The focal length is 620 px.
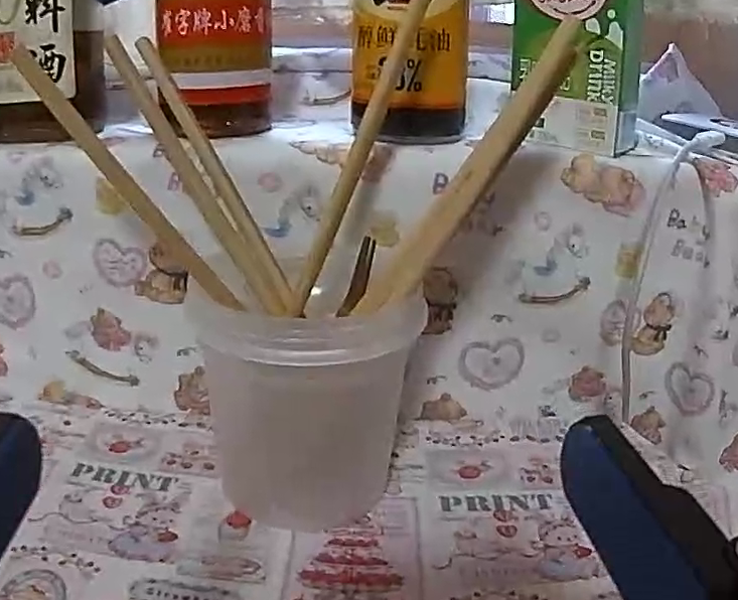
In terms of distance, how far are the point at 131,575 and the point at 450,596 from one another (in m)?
0.12

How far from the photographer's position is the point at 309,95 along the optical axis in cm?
36.7

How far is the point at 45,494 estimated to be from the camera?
0.811 ft

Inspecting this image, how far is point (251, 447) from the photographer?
0.24m

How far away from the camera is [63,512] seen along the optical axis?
0.783ft

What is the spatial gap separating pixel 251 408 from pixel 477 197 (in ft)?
0.38

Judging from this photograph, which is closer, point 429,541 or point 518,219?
point 429,541

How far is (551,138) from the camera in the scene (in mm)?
306

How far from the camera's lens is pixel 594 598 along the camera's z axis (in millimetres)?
213

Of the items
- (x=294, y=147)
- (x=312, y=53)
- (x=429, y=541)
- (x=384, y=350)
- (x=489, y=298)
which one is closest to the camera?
(x=384, y=350)

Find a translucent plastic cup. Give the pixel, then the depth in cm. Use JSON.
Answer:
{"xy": [308, 417], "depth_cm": 22.2}

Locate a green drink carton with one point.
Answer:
(593, 44)

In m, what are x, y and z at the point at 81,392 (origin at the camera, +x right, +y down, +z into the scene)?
(-0.160, 0.055, 0.318)

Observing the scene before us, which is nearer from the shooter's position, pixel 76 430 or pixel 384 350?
pixel 384 350

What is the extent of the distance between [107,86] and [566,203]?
0.26m

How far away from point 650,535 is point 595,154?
247 mm

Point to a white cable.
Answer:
(650, 226)

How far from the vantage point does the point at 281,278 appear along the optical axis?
0.27 m

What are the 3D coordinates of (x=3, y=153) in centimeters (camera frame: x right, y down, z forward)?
(-18.4, -7.1, 26.6)

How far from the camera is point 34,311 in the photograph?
29.7cm
